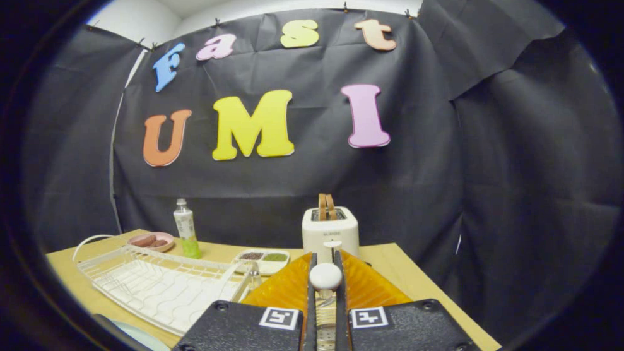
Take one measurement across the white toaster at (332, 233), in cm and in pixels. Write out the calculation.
Actual size ≈ 11.3 cm
Edge pixels: (302, 236), (358, 232)
Apparent size = √((358 − 302)² + (236 − 232)²) = 56 px
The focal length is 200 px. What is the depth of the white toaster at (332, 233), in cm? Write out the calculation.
Distance = focal length × actual size ÷ apparent size = 200 × 11.3 ÷ 56 = 40.4 cm
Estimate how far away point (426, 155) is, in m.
0.762
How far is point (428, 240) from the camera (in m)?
0.744
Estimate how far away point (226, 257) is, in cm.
53.7
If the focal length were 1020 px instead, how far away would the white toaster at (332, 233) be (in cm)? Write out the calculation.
Distance = focal length × actual size ÷ apparent size = 1020 × 11.3 ÷ 56 = 205.8 cm
